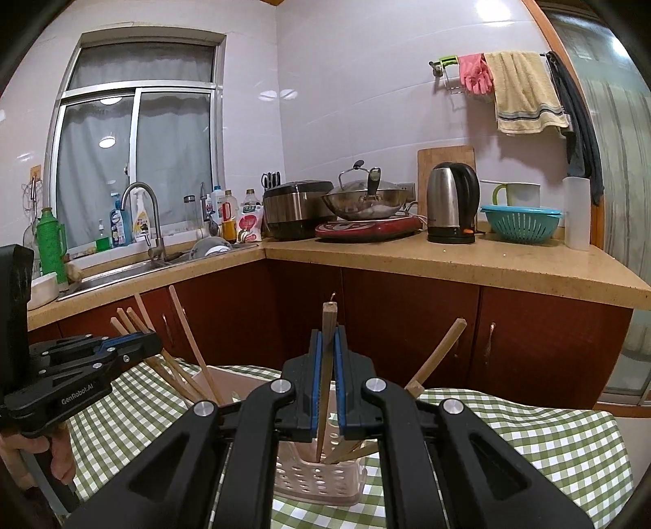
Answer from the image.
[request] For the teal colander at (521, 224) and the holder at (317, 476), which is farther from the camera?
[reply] The teal colander
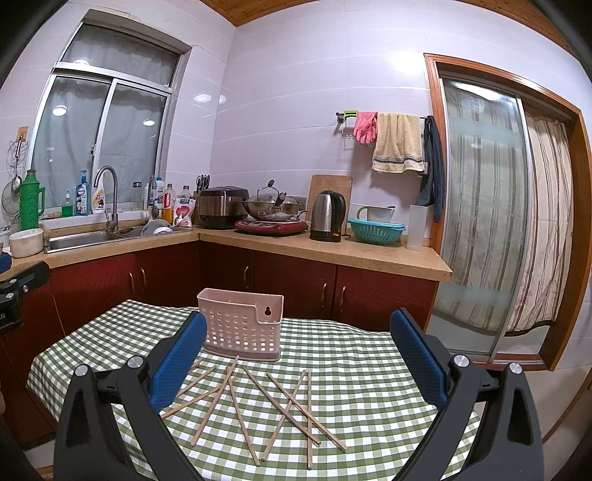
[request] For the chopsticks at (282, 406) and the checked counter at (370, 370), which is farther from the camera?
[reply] The checked counter
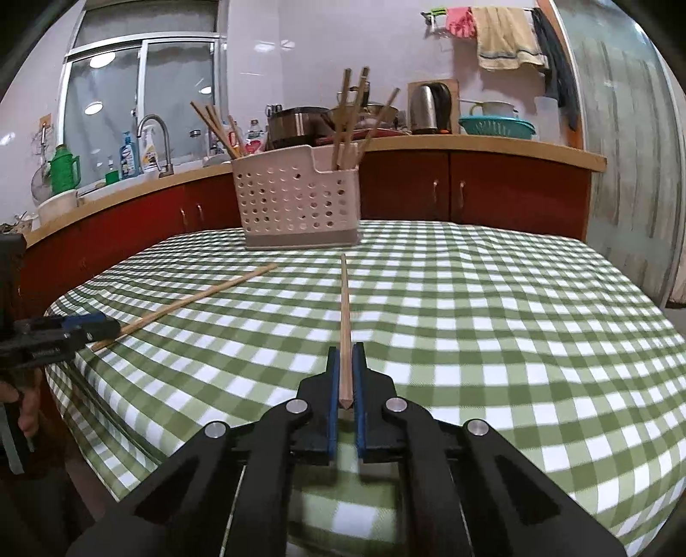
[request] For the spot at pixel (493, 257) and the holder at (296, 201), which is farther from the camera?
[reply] The holder at (296, 201)
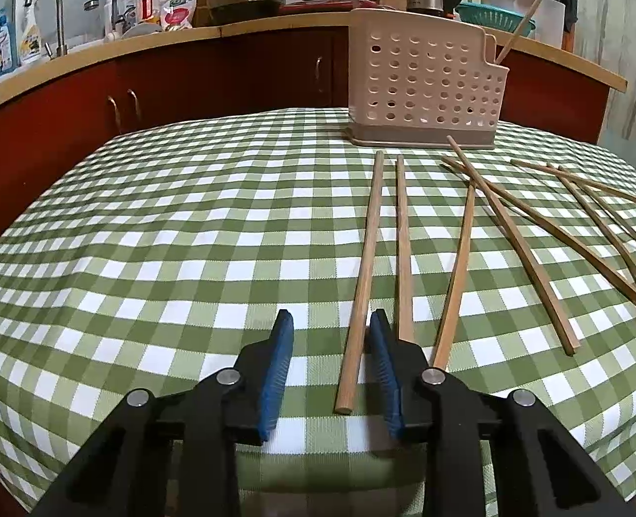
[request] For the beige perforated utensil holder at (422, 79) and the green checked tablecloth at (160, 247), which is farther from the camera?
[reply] The beige perforated utensil holder
